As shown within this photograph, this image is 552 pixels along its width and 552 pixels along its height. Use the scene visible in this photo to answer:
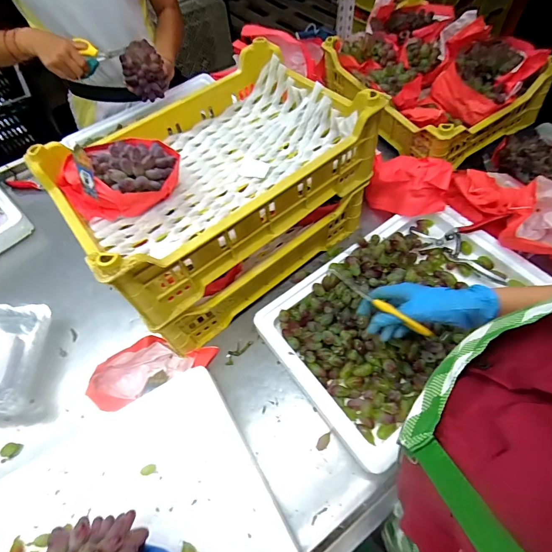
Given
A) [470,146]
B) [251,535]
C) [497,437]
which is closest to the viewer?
[497,437]

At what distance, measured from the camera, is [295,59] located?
81.2 cm

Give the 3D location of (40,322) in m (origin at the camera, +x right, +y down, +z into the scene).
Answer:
(-0.426, 0.084, 0.599)

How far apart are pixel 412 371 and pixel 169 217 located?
45.4cm

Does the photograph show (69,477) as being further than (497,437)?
Yes

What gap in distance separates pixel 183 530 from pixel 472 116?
85.1cm

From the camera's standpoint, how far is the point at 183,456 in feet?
1.642

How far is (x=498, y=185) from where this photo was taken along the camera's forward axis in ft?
2.101

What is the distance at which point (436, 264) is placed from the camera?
24.52 inches

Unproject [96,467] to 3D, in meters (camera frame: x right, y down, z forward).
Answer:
(-0.272, 0.290, 0.499)

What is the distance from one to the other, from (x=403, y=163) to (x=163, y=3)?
0.664m

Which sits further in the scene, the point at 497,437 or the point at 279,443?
the point at 279,443

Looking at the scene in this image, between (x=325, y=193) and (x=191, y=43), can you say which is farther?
(x=191, y=43)

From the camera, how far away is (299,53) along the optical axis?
0.790 m

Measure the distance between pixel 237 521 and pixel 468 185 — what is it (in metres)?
0.668

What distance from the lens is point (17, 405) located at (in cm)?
53.2

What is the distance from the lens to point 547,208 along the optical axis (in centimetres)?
56.4

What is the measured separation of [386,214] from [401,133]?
187 mm

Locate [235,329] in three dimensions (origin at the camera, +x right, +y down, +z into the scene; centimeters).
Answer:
(-7.4, 10.0, 60.9)

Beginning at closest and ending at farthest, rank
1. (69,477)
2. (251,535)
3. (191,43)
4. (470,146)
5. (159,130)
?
(251,535)
(69,477)
(159,130)
(470,146)
(191,43)

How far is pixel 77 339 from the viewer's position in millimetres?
624

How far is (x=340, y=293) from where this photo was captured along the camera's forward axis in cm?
57.7

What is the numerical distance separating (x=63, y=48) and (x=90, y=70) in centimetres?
6.3
